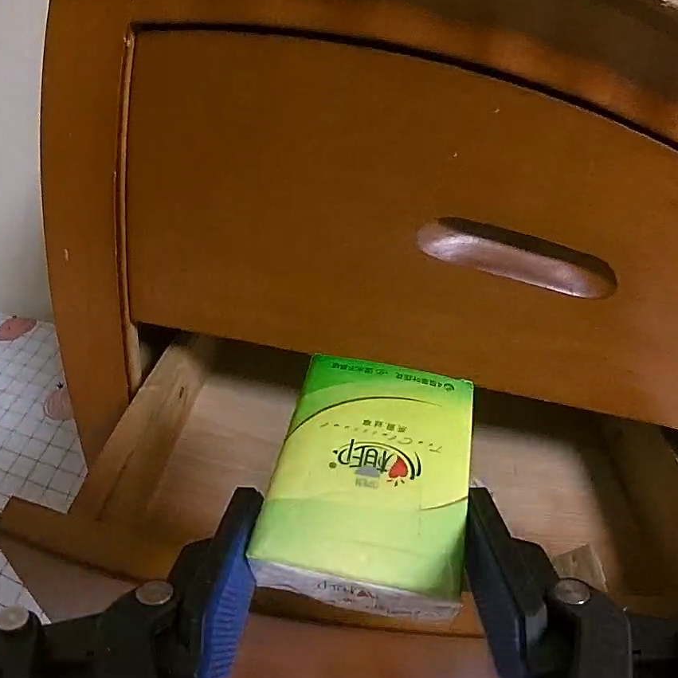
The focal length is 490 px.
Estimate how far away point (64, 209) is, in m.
0.196
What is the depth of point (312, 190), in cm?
19.6
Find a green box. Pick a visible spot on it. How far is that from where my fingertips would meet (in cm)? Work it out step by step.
Where the fingertips would meet: pixel (355, 502), depth ≈ 13.1 cm
Green box: pixel (361, 523), depth ≈ 10.5 cm
Forward = object depth − fingertip depth = 10.5 − 13.1 = -2.6 cm
Right of the fingertips ≈ 0.1 cm
Down from the fingertips ≈ -0.2 cm
Total distance = √(forward² + right² + down²) = √((-2.6)² + 0.1² + (-0.2)²) = 2.6 cm
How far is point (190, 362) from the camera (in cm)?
30.4
